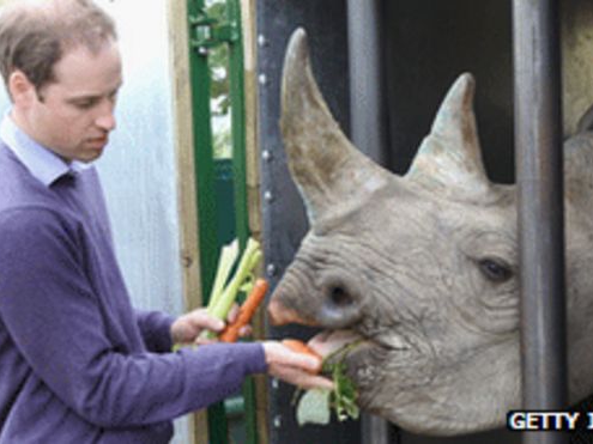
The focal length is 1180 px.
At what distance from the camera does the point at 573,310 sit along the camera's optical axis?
2.62 meters

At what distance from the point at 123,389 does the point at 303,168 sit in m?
0.61

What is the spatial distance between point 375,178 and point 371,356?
1.24 feet

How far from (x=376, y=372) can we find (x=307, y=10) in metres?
1.19

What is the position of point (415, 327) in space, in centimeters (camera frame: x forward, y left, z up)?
(246, -25, -22)

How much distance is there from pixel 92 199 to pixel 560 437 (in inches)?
44.8

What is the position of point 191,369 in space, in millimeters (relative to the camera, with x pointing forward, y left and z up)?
(2406, 215, -300)

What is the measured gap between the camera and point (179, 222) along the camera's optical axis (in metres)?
3.25

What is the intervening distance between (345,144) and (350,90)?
42 cm

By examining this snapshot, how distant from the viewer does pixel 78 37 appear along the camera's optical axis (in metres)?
2.34

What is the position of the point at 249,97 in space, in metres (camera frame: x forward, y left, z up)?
(3.29, 0.13, 0.35)

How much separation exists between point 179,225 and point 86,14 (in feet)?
3.21

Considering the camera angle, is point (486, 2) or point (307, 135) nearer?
point (307, 135)

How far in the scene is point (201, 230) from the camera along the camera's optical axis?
329cm

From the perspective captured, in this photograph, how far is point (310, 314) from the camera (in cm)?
239

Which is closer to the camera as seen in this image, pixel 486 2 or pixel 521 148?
pixel 521 148

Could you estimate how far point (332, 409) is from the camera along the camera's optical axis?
3.25 meters

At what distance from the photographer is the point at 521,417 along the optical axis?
7.97 ft

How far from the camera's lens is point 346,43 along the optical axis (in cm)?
334

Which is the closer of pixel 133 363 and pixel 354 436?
pixel 133 363

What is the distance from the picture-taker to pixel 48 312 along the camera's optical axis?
7.46 feet
